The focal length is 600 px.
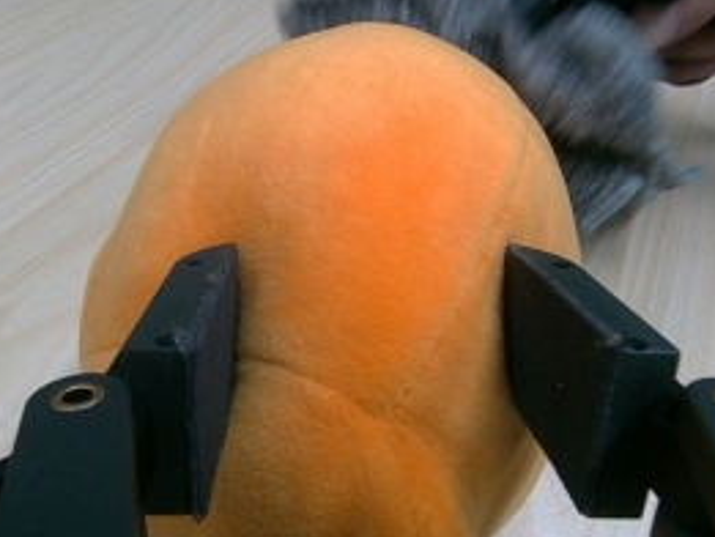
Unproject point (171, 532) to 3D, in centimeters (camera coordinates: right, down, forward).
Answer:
(-3.0, 4.2, 9.3)

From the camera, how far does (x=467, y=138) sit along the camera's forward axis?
9.9 cm

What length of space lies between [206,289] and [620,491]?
0.06 meters

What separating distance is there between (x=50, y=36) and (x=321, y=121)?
0.33m

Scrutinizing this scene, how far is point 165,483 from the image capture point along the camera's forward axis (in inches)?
2.83

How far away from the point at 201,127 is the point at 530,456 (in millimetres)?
80

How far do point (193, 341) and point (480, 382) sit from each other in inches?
1.82

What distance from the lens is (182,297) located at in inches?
3.07

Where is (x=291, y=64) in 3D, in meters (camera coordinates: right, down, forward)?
(-0.011, -0.035, 0.100)

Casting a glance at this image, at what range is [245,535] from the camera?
0.09m

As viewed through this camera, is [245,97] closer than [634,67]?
Yes

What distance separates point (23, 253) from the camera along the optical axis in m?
0.22

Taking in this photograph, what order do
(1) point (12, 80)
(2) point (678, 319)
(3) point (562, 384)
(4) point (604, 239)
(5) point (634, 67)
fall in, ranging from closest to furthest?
1. (3) point (562, 384)
2. (5) point (634, 67)
3. (2) point (678, 319)
4. (4) point (604, 239)
5. (1) point (12, 80)

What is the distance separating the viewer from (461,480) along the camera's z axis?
9.1cm

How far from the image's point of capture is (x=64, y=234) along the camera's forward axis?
228 mm

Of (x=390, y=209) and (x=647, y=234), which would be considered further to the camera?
(x=647, y=234)

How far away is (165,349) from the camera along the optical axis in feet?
0.22

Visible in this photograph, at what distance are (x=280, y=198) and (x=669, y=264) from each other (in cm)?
21.1

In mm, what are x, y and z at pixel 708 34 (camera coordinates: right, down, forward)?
(131, -88, 228)

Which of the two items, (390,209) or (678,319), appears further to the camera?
(678,319)

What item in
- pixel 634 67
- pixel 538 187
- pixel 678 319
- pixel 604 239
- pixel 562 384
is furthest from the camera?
pixel 604 239

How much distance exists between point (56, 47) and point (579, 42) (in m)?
0.30

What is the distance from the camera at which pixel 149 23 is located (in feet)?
1.20
